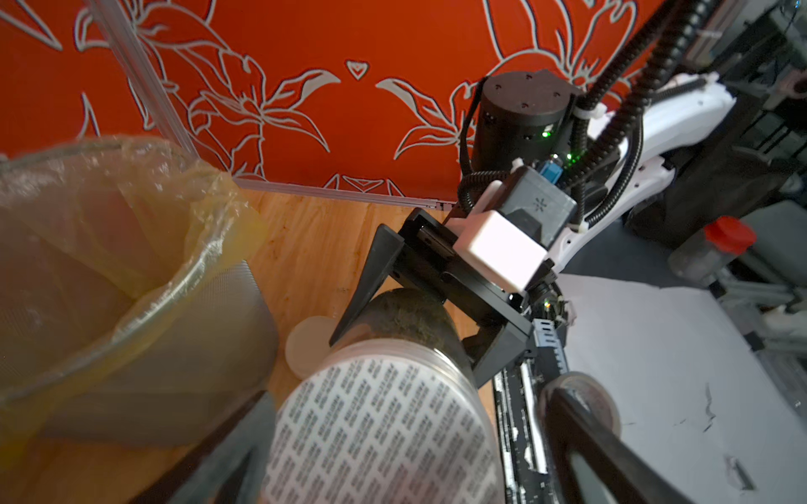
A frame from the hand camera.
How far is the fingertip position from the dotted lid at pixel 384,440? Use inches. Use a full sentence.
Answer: From the fingertips, the distance to the dotted lid at pixel 384,440 comes to 0.5 in.
